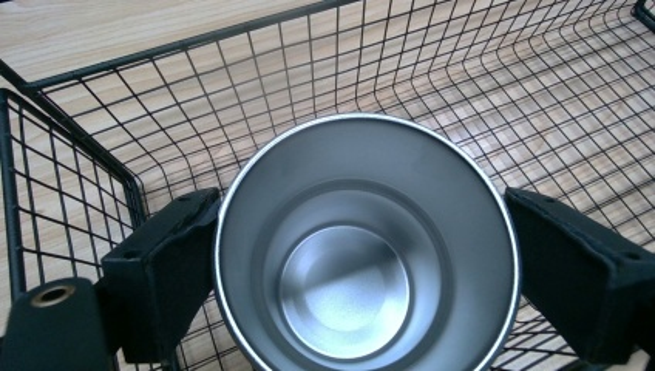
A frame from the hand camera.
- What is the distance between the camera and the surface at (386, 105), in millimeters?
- It's 206 millimeters away.
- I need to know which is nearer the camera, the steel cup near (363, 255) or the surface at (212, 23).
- The steel cup near (363, 255) is closer.
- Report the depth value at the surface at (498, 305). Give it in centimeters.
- 7.7 centimeters or so.
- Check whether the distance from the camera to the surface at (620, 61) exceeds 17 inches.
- no
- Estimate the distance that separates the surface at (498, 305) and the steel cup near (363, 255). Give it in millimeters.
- Looks like 52 millimeters.
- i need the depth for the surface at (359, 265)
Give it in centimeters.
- I'd estimate 12.2 centimeters.
